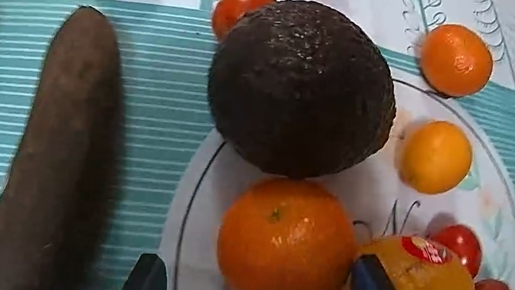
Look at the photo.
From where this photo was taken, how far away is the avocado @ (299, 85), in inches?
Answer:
Approximately 4 inches.
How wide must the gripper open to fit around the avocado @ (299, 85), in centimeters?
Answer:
That'd be about 6 centimeters.
